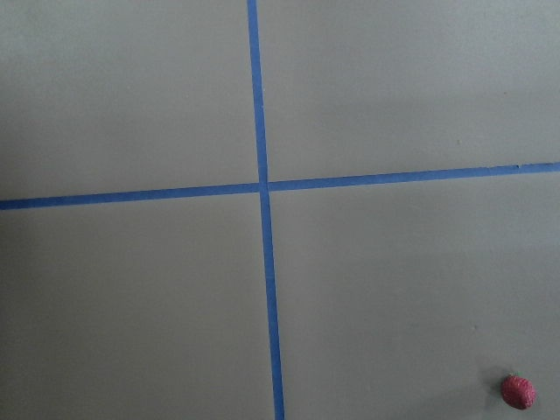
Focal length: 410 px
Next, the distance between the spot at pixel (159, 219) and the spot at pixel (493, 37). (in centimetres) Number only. 39.8
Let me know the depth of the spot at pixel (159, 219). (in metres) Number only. 0.419
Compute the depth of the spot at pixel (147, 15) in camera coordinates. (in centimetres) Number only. 42.7
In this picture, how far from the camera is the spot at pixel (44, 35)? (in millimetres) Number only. 425
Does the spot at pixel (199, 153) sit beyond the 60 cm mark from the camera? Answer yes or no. No.
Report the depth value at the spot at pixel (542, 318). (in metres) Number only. 0.417
